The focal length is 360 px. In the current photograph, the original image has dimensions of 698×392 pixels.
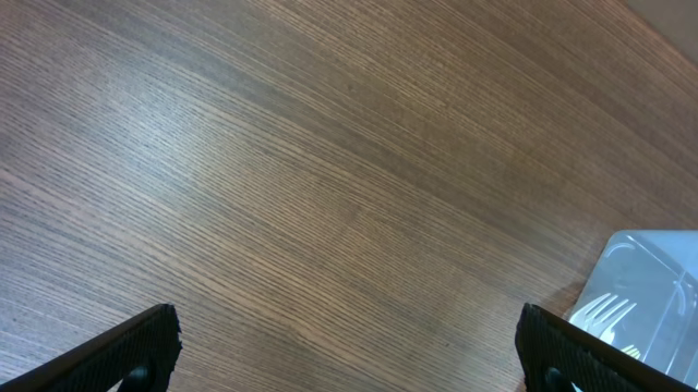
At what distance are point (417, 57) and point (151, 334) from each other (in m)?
0.25

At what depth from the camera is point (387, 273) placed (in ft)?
0.83

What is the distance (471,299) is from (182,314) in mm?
203

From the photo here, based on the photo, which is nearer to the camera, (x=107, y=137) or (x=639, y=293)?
(x=107, y=137)

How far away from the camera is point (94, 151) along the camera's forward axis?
21.5 cm

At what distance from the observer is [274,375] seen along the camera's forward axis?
233mm

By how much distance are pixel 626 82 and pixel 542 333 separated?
0.33 metres

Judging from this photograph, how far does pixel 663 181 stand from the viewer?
1.035 ft

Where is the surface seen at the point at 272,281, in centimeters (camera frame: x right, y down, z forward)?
(-5.2, 5.6, 23.5)

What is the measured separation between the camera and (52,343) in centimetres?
20.6

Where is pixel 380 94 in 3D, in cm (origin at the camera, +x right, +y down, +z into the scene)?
(2.2, -7.5, 25.8)

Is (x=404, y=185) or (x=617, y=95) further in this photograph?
(x=617, y=95)

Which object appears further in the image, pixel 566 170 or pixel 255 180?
pixel 566 170

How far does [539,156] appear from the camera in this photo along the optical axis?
286mm

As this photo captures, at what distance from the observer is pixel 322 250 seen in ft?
0.80

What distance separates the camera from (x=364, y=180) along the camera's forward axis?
252mm

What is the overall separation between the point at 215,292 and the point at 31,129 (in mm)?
146

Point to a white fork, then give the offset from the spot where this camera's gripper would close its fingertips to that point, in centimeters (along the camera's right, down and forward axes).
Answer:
(597,317), offset (20.7, 6.7, 19.7)
